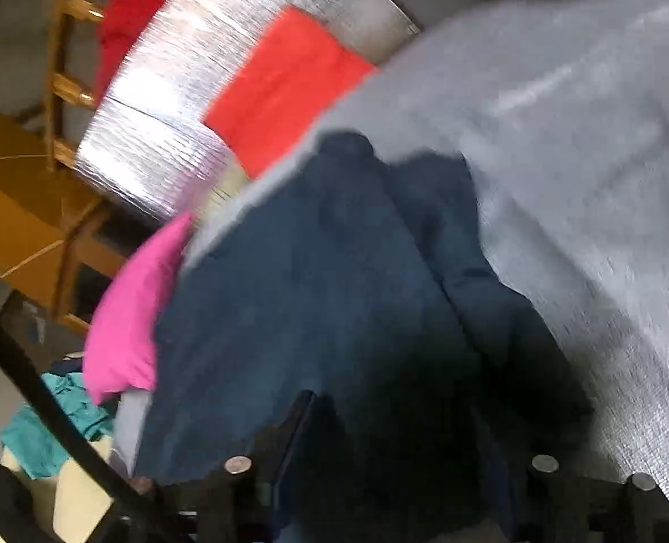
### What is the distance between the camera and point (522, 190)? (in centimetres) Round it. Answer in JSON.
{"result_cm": 16}

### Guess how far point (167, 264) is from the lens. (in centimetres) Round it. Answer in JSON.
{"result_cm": 66}

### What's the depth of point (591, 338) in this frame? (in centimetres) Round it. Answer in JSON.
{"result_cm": 9}

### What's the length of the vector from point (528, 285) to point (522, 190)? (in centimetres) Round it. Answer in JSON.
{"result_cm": 6}

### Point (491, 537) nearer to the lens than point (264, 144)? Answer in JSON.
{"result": true}

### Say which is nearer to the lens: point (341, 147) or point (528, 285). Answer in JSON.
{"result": "point (528, 285)"}

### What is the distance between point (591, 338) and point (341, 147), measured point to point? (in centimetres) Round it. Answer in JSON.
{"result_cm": 22}

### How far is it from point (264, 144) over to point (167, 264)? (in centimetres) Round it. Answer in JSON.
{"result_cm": 35}

